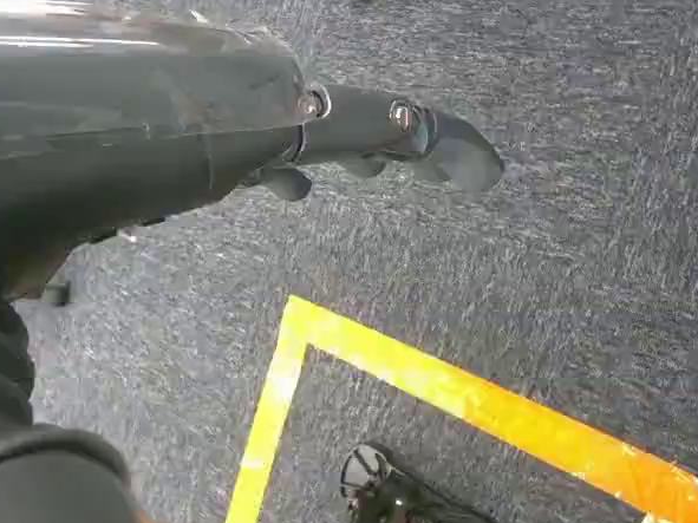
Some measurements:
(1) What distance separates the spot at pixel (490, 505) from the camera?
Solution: 58.1 centimeters
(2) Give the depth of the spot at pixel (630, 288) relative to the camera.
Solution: 52.1 centimeters
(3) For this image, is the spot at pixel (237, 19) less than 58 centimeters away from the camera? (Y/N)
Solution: N
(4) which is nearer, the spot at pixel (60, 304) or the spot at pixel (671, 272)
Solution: the spot at pixel (671, 272)
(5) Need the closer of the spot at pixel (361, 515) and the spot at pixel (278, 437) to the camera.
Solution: the spot at pixel (361, 515)
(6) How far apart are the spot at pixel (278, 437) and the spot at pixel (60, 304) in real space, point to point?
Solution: 63.3 centimeters
